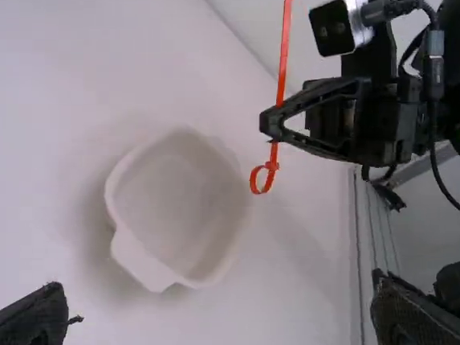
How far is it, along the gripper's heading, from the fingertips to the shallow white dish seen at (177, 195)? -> 0.258 m
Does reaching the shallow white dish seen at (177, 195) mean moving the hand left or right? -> left
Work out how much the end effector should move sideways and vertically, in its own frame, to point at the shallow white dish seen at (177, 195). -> left by 0.050 m; down by 0.103 m
